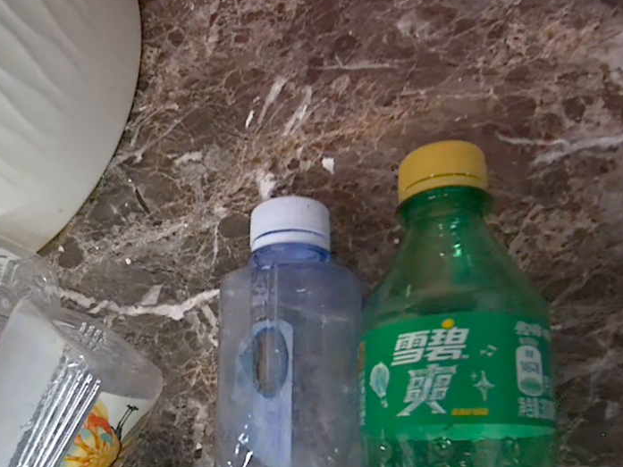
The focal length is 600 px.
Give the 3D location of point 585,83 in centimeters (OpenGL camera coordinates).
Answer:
(10.4, 5.1, -26.6)

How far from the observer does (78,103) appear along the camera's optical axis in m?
0.29

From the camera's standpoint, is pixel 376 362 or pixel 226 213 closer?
pixel 376 362

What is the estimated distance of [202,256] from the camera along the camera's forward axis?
0.961ft

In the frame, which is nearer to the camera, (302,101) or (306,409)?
(306,409)

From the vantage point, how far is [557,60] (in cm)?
27.3

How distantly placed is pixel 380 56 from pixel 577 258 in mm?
121

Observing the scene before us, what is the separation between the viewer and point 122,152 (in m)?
0.33

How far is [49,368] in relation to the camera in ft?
0.72

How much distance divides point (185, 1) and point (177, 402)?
20.2cm

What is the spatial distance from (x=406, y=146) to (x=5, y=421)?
0.20 meters

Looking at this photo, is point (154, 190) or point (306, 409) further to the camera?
point (154, 190)

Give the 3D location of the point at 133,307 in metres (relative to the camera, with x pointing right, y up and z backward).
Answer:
(-0.091, -0.035, -0.296)

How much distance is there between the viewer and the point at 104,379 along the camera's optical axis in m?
0.22

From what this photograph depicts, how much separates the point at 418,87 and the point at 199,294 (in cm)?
13.0

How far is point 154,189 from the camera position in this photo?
315 mm

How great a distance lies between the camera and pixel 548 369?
0.19 m
